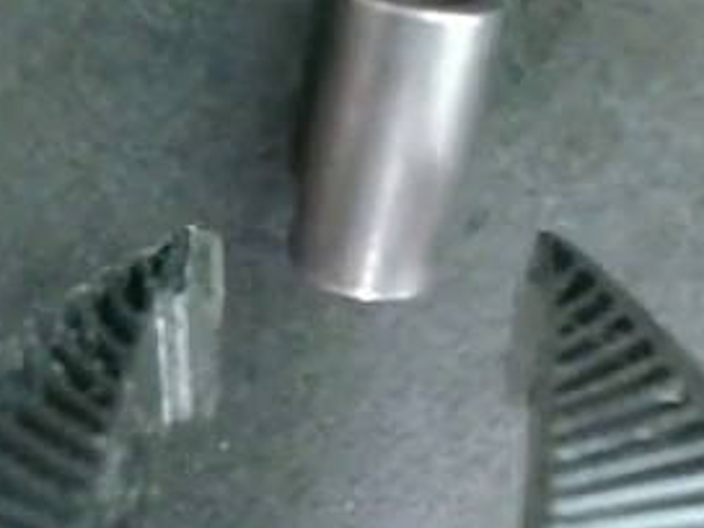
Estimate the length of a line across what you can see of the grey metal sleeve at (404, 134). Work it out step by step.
Physical span ≈ 1.8 cm
Opposite edges: (308, 113), (467, 149)
Span in pixels = √((467 - 308)² + (149 - 113)²) = 163 px
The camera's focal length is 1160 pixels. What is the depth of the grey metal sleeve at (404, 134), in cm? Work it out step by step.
Depth = focal length · physical span / span in pixels = 1160 · 1.8 / 163 = 12.8 cm
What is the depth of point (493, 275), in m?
0.149
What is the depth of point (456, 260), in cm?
14.8
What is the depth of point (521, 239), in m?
0.147
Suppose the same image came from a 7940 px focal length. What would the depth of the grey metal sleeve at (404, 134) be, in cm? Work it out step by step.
Depth = focal length · physical span / span in pixels = 7940 · 1.8 / 163 = 87.7 cm
